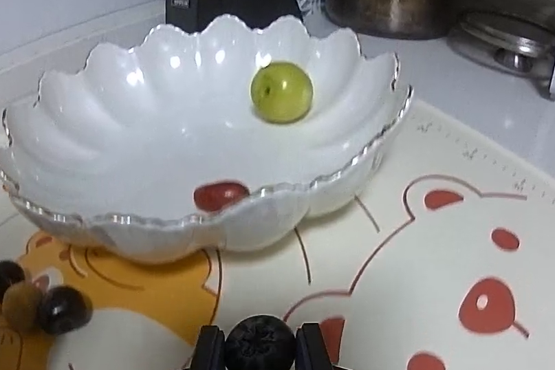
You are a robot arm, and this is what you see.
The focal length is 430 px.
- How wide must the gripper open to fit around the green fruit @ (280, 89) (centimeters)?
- I'd say 4.8 centimeters.
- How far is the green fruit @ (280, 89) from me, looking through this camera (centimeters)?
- That's 30.9 centimeters.
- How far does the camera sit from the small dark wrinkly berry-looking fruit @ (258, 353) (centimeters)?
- Somewhere near 11.5 centimeters.
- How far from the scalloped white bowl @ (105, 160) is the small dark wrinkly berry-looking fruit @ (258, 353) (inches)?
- They're about 9.7 inches apart.
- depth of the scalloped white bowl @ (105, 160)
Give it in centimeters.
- 31.3 centimeters from the camera.
